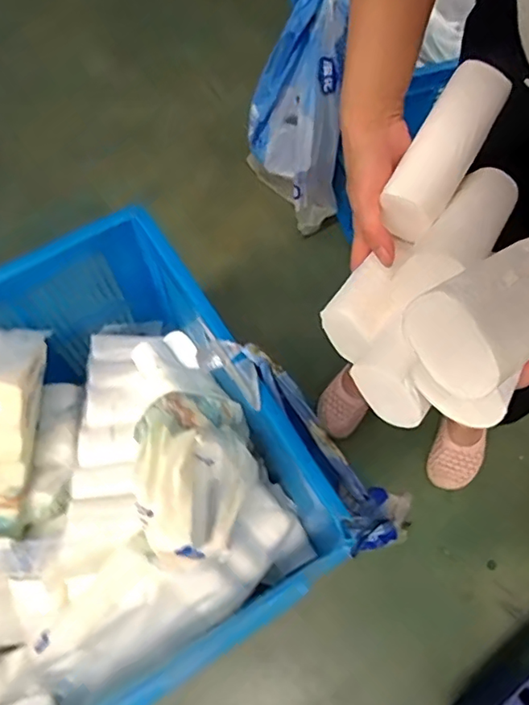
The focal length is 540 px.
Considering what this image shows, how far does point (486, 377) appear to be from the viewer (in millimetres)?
300

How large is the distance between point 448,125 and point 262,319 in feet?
2.906

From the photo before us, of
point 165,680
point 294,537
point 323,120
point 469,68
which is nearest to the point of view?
point 469,68

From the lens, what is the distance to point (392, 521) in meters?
1.022

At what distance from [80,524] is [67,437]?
215 mm

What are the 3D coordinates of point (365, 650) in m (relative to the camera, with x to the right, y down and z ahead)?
(0.179, 0.531, 0.957)

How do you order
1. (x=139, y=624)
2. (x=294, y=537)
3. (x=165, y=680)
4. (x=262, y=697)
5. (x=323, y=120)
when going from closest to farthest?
(x=165, y=680)
(x=139, y=624)
(x=294, y=537)
(x=262, y=697)
(x=323, y=120)

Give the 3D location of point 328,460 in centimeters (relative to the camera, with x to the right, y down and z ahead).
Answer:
(10.8, 18.2, 90.3)

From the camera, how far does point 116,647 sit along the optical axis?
26.99 inches

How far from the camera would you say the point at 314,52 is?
3.320 ft

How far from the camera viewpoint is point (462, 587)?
3.281ft

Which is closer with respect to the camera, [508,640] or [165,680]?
[165,680]

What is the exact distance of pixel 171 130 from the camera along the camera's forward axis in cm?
154.6

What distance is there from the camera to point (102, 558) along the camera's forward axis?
0.667m

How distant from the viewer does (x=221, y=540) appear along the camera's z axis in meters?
0.597

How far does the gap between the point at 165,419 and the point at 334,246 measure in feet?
2.535

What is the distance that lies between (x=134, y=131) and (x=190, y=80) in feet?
0.997

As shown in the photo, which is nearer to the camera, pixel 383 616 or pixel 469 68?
pixel 469 68

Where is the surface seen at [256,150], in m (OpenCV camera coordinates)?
(-0.019, -0.490, 1.306)

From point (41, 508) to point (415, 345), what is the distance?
72.7cm

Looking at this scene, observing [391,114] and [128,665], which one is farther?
[128,665]

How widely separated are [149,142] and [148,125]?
8.2 centimetres

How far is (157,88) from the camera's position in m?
1.629
